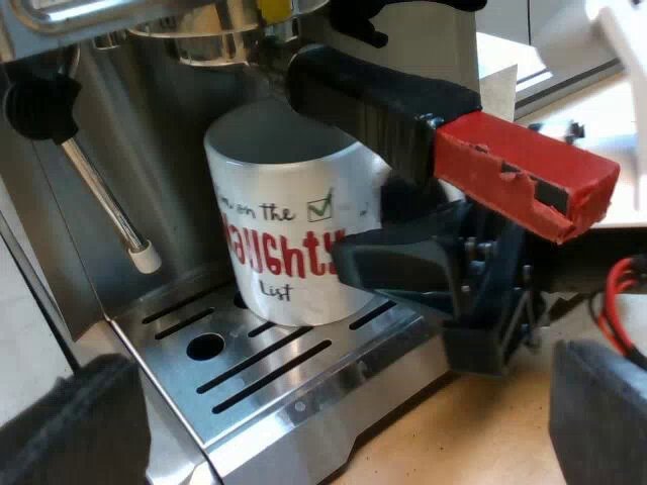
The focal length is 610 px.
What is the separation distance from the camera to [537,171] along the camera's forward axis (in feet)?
0.497

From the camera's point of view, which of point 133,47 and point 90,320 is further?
point 90,320

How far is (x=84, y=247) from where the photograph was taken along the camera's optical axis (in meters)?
0.311

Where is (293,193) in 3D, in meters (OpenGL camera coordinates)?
(-0.017, 0.029, -0.274)

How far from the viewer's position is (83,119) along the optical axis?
0.925 ft

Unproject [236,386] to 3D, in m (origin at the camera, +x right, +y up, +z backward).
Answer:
(-0.045, -0.060, -0.288)

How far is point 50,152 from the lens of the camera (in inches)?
11.08

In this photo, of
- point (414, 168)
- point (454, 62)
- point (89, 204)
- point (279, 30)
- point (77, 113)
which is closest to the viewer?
point (414, 168)

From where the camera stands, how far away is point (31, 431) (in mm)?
88

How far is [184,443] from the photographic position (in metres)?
0.267

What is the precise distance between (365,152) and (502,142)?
0.403ft

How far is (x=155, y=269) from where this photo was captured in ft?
1.077

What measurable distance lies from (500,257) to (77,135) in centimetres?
19.6

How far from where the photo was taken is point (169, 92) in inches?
11.82

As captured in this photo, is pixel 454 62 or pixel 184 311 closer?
pixel 184 311

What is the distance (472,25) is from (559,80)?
25.6cm

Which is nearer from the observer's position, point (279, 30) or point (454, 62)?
point (279, 30)

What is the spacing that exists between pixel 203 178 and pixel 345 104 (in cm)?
15.2

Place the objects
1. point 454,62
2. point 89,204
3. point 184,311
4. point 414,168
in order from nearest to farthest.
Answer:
point 414,168
point 89,204
point 184,311
point 454,62

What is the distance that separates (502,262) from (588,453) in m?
0.136

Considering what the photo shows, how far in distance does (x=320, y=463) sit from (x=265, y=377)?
4.8 centimetres

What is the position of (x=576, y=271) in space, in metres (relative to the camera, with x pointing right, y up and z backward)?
(0.101, -0.006, -0.256)

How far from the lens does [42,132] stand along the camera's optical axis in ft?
0.875
